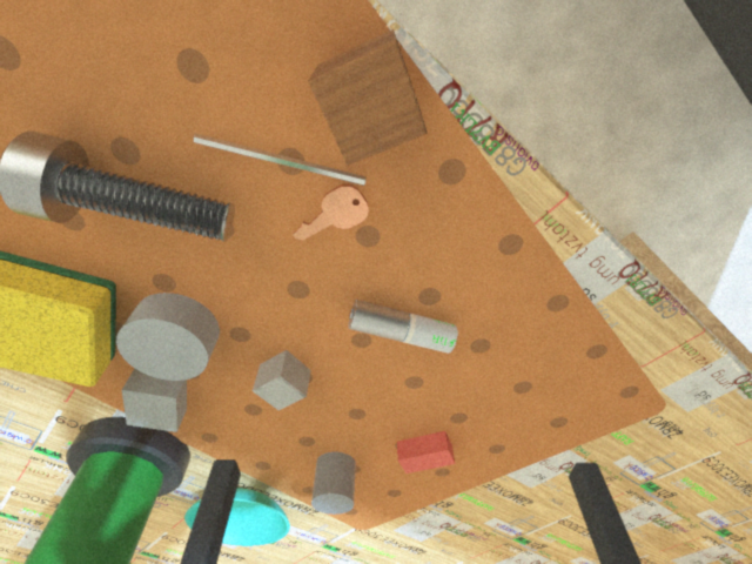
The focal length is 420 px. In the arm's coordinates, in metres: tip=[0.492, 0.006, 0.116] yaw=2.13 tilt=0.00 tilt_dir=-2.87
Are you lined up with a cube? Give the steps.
Cube: at (368, 99)
Going straight down, the gripper lands at: (392, 245)
Offset right in the image ≈ -0.013 m
Offset up in the image ≈ 0.085 m
Image right, in the arm's axes = (cos(yaw), sin(yaw)) = (cos(2.13), sin(2.13)) = (-0.531, 0.848)
Image up, in the arm's axes = (-sin(yaw), cos(yaw)) = (-0.848, -0.531)
Move = offset right × image right + offset up × image up = -0.013 × (-0.531, 0.848) + 0.085 × (-0.848, -0.531) = (-0.065, -0.056) m
New position = tip + move = (0.492, 0.006) + (-0.065, -0.056) = (0.427, -0.050) m
Length of the move = √((-0.065)² + (-0.056)²) = 0.086 m
Lined up (within 0.02 m)? 0.086 ≥ 0.02, so no
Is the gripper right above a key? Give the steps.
Key: at (336, 212)
Going straight down, the gripper lands at: (392, 245)
Offset right in the image ≈ -0.030 m
Offset up in the image ≈ 0.022 m
Image right, in the arm's axes = (cos(yaw), sin(yaw)) = (cos(2.13), sin(2.13)) = (-0.531, 0.848)
Image up, in the arm's axes = (-sin(yaw), cos(yaw)) = (-0.848, -0.531)
Move = offset right × image right + offset up × image up = -0.030 × (-0.531, 0.848) + 0.022 × (-0.848, -0.531) = (-0.003, -0.037) m
New position = tip + move = (0.492, 0.006) + (-0.003, -0.037) = (0.489, -0.031) m
Length of the move = √((-0.003)² + (-0.037)²) = 0.037 m
Lined up (within 0.02 m)? 0.037 ≥ 0.02, so no
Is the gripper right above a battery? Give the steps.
Battery: at (402, 327)
Going straight down, the gripper lands at: (392, 245)
Offset right in the image ≈ 0.007 m
Offset up in the image ≈ -0.047 m
Image right, in the arm's axes = (cos(yaw), sin(yaw)) = (cos(2.13), sin(2.13)) = (-0.531, 0.848)
Image up, in the arm's axes = (-sin(yaw), cos(yaw)) = (-0.848, -0.531)
Move = offset right × image right + offset up × image up = 0.007 × (-0.531, 0.848) + (-0.047) × (-0.848, -0.531) = (0.036, 0.031) m
New position = tip + move = (0.492, 0.006) + (0.036, 0.031) = (0.528, 0.037) m
Length of the move = √(0.036² + 0.031²) = 0.048 m
Lined up (within 0.02 m)? 0.048 ≥ 0.02, so no
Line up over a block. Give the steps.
Block: at (425, 452)
Going straight down, the gripper lands at: (392, 245)
Offset right in the image ≈ 0.032 m
Offset up in the image ≈ -0.181 m
Image right, in the arm's axes = (cos(yaw), sin(yaw)) = (cos(2.13), sin(2.13)) = (-0.531, 0.848)
Image up, in the arm's axes = (-sin(yaw), cos(yaw)) = (-0.848, -0.531)
Move = offset right × image right + offset up × image up = 0.032 × (-0.531, 0.848) + (-0.181) × (-0.848, -0.531) = (0.136, 0.123) m
New position = tip + move = (0.492, 0.006) + (0.136, 0.123) = (0.628, 0.129) m
Length of the move = √(0.136² + 0.123²) = 0.183 m
Lined up already (within 0.02 m)? 0.183 ≥ 0.02, so no
